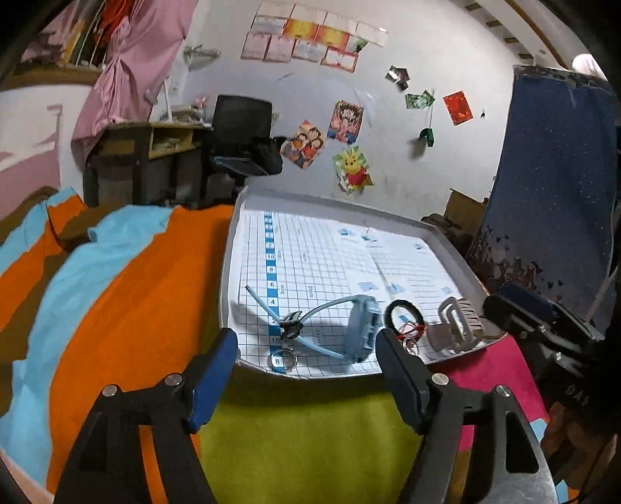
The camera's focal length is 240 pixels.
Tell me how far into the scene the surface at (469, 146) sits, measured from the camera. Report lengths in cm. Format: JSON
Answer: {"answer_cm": 181.2}
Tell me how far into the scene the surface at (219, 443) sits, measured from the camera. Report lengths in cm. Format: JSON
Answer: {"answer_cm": 13.5}
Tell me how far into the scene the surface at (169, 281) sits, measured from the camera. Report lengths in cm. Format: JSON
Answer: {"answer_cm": 19.8}
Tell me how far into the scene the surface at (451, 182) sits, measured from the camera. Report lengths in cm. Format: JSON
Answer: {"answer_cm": 201.9}
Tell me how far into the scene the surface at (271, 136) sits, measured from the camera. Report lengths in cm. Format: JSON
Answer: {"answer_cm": 169.4}
